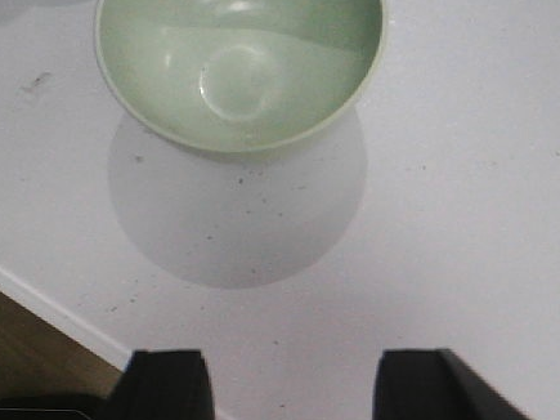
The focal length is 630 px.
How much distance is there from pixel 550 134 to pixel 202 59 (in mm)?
188

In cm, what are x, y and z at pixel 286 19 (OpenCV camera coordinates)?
(0.4, -10.3, 35.0)

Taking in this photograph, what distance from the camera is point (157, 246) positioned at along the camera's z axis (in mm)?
320

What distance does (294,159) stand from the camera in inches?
13.07

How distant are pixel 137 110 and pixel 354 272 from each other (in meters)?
0.13

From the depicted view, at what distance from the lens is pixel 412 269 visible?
1.024 feet

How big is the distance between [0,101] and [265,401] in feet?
0.71

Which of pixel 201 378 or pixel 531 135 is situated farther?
pixel 531 135

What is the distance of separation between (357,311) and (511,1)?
19.6 centimetres

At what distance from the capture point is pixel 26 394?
1.14 metres

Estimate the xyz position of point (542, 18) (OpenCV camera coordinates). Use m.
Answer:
(0.145, -0.105, 0.355)

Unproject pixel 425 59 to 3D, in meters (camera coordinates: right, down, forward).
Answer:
(0.079, -0.082, 0.349)

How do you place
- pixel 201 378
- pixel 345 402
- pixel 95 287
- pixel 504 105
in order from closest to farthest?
1. pixel 201 378
2. pixel 345 402
3. pixel 95 287
4. pixel 504 105

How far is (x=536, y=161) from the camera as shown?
32.8 centimetres

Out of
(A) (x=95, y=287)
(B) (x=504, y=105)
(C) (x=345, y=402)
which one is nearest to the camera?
(C) (x=345, y=402)

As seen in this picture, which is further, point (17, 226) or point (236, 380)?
point (17, 226)

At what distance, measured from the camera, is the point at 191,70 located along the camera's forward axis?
0.34 metres

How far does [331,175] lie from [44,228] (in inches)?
5.90

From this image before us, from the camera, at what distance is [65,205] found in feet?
1.08

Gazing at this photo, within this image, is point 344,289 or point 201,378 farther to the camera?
point 344,289

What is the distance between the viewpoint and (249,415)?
29.3 cm

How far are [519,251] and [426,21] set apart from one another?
138mm

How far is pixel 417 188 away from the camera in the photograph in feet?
1.07
